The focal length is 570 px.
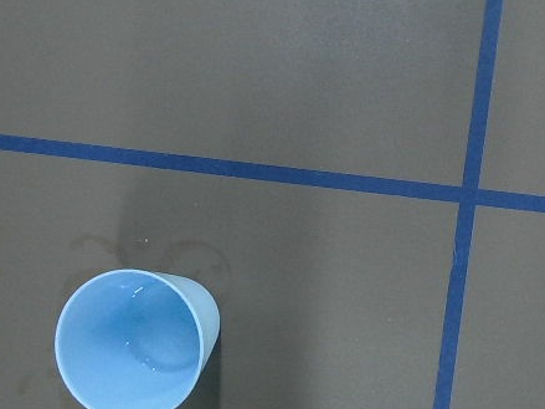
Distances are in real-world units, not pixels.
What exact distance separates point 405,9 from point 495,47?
0.199 ft

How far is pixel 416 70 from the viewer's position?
1.171 ft

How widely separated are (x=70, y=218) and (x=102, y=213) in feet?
0.072

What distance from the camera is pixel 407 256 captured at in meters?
0.353

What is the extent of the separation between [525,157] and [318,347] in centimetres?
17.5

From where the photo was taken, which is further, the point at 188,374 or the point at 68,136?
the point at 68,136

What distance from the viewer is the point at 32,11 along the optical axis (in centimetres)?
38.7

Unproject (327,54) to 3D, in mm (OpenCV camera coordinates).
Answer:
(34, -94, 364)

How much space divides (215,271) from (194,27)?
0.156 m

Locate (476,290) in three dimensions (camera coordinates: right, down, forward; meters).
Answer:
(0.126, 0.053, 0.348)

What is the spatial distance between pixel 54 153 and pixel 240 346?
17.4 centimetres

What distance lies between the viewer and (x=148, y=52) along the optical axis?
0.377m

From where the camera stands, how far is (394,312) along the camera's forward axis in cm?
35.3

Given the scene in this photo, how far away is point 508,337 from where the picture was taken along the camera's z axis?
1.129 ft

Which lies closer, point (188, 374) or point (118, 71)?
point (188, 374)

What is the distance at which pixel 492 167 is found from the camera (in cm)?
34.9

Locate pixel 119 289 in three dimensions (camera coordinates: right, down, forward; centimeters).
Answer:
(-8.8, 4.9, 33.4)

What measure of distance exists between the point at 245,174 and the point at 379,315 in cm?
12.3

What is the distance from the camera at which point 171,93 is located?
0.374m

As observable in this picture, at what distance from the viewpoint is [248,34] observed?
37.0 centimetres
